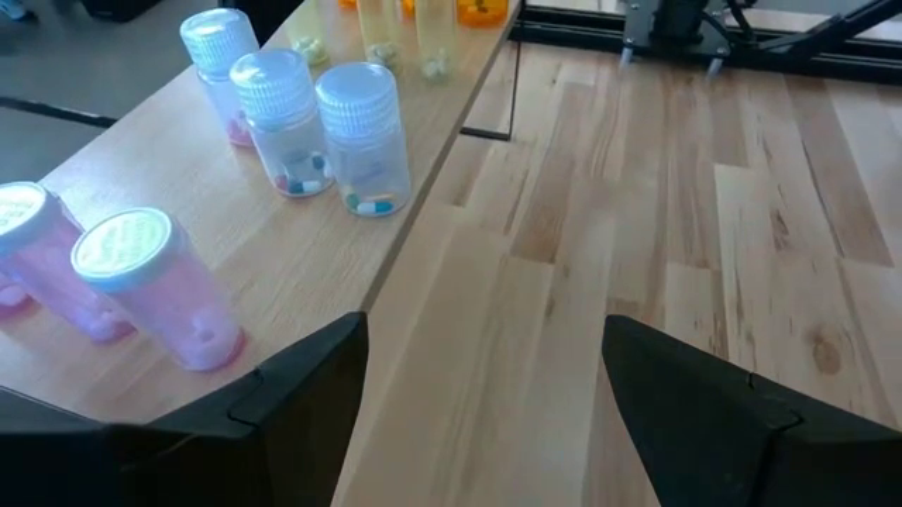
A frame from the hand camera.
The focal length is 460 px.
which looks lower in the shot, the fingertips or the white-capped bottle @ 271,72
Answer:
In the shot, the fingertips appear lower than the white-capped bottle @ 271,72.
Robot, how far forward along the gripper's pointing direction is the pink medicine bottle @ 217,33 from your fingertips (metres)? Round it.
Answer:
0.14 m forward.
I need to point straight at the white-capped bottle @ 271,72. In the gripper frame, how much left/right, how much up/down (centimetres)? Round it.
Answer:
The alignment correction needed for the white-capped bottle @ 271,72 in the gripper frame is 9 cm to the left and 6 cm up.
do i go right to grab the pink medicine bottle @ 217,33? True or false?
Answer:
false
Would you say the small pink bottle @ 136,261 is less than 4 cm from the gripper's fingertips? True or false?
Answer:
false
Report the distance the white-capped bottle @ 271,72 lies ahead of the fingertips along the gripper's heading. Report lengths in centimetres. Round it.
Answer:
About 11 cm.
